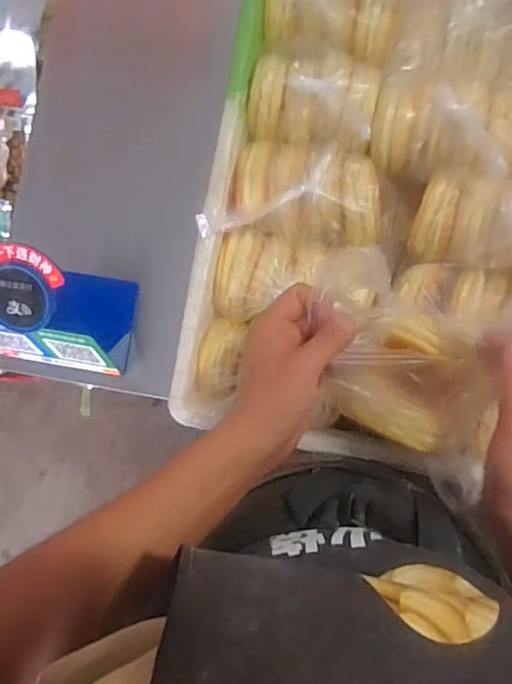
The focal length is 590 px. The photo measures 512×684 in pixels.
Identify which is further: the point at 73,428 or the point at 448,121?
the point at 73,428

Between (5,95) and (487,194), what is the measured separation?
2.203ft

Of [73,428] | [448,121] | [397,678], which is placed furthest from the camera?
[73,428]

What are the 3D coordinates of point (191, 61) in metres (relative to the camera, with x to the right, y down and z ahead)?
(-0.124, -0.543, 1.110)

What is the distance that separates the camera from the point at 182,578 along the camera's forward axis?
0.286m

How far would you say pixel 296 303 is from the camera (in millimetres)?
459

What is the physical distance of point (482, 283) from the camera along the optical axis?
1.966 feet

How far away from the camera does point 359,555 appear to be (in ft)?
1.191

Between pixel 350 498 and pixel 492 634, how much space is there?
13.7cm

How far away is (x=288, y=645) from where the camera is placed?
0.269 metres

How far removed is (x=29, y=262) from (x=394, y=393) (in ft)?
1.271

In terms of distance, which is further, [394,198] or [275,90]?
[394,198]

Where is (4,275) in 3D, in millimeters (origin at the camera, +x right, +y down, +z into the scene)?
(-263, -71, 621)

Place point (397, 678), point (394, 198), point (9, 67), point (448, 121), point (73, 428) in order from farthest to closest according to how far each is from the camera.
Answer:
point (73, 428)
point (9, 67)
point (394, 198)
point (448, 121)
point (397, 678)

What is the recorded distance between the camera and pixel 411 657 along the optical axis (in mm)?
289

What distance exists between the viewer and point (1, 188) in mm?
844

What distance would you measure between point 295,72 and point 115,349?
0.388 meters

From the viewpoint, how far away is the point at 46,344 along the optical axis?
27.29 inches

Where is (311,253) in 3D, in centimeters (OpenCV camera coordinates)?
(6.0, -9.7, 62.6)

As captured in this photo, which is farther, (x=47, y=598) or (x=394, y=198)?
(x=394, y=198)

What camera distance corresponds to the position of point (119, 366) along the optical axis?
2.431 ft

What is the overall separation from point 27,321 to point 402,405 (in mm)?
404

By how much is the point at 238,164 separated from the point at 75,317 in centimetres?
26.2
